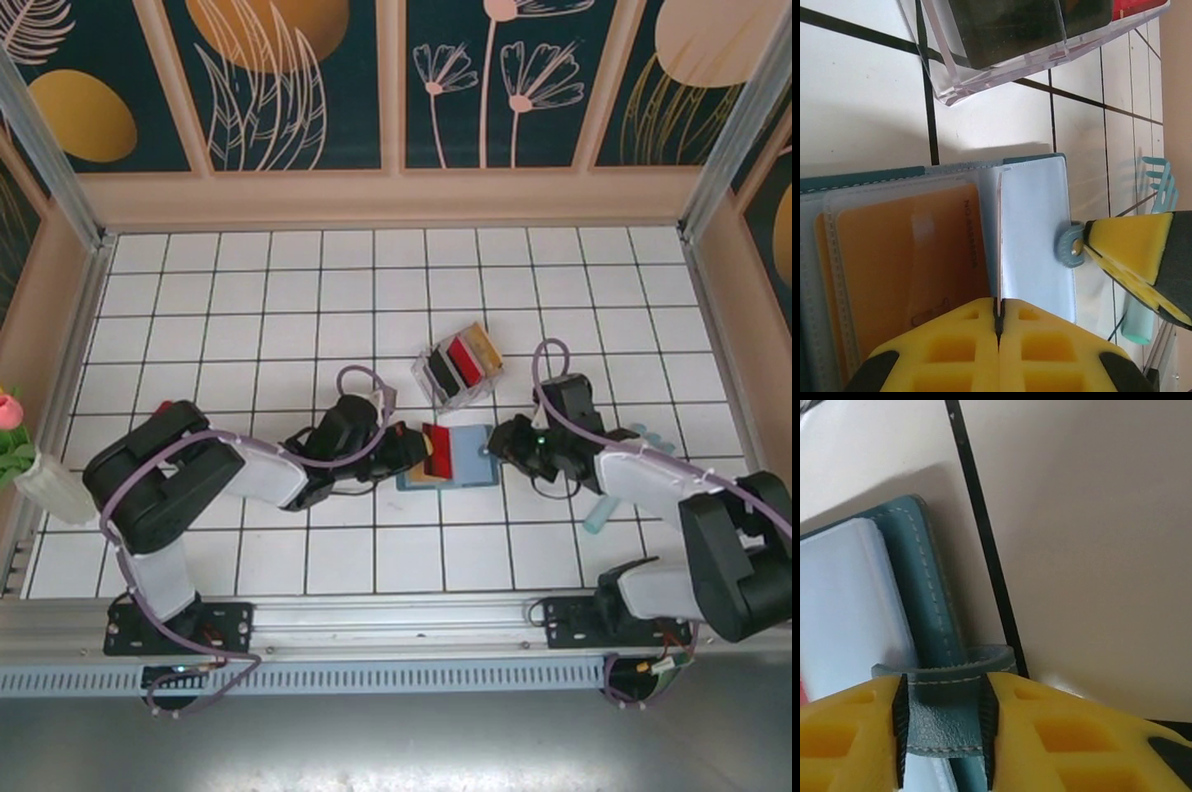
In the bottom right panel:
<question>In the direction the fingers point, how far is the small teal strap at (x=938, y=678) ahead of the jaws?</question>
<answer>Along where the gripper points, the separation between its tips and the small teal strap at (x=938, y=678) is 0.5 centimeters.</answer>
